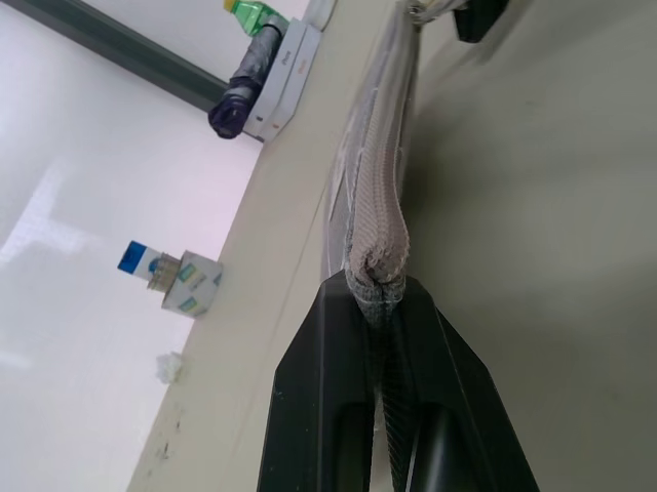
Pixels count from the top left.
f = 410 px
Seen from the camera, pixel x=389, y=74 lies at a depth of 12.2cm.
The segment joining pixel x=550, y=91 and pixel x=464, y=372 has a length of 11.9cm.
Pixel x=280, y=91 has a depth from the camera of 57.1cm.
From the viewpoint of this photo, pixel x=464, y=372 is 6.5cm away.
